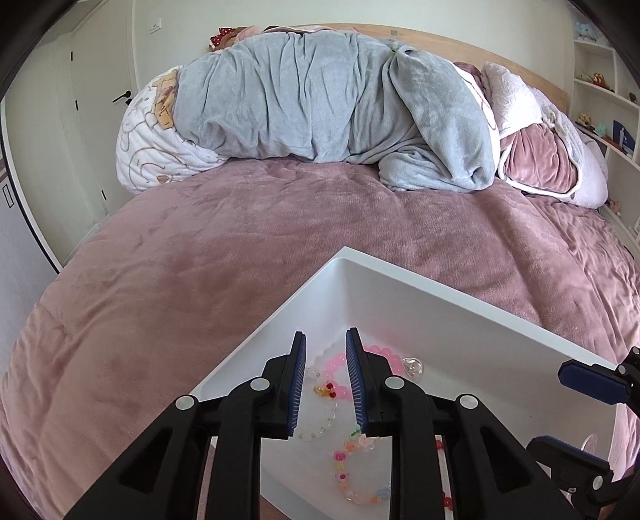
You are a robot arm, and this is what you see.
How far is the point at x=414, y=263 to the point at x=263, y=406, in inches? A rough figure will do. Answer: 12
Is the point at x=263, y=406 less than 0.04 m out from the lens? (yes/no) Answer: no
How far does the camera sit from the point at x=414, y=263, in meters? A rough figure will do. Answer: 0.32
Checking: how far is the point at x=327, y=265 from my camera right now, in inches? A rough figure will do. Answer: 8
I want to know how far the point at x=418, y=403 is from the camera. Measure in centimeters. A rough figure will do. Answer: 7
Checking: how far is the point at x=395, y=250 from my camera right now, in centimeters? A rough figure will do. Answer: 34
